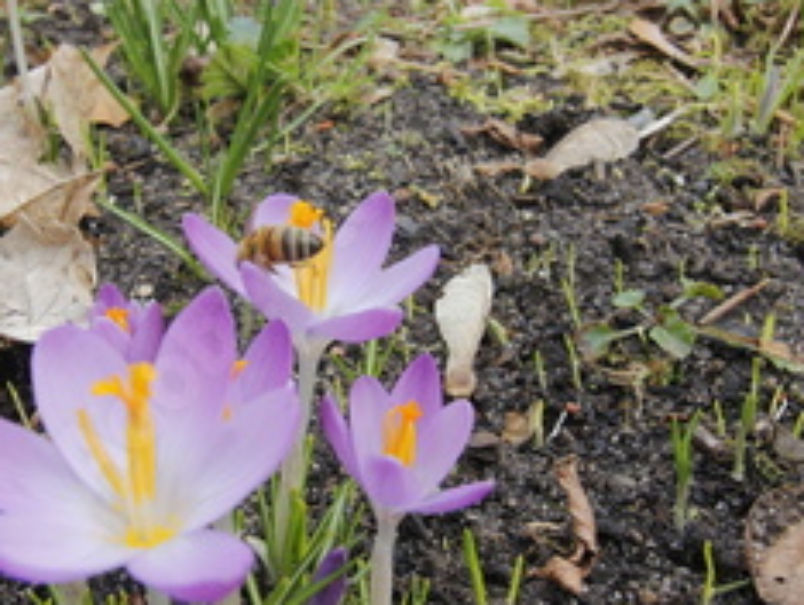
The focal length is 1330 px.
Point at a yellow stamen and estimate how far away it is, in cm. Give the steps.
Location: (139, 455)
Edges: (128, 366), (142, 544)
Apparent size = sqrt((142 - 128)**2 + (544 - 366)**2) = 179 px
Real size ~ 3.1 cm
Depth = focal length * real size / apparent size = 1330 * 3.1 / 179 = 23.0 cm
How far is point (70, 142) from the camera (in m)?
0.46
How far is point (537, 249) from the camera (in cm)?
41.3
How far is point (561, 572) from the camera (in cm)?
29.7
